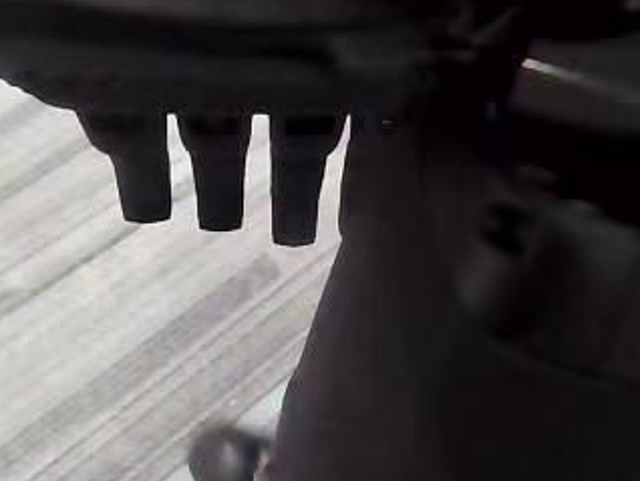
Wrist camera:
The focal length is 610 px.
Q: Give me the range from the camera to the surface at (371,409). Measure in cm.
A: 6.8 centimeters
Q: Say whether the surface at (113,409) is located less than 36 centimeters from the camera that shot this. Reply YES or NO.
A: NO
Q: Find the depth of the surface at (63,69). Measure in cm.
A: 5.9 centimeters
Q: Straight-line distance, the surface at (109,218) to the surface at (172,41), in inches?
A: 24.2 inches
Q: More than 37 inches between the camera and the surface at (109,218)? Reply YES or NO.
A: NO
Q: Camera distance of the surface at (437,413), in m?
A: 0.062 meters
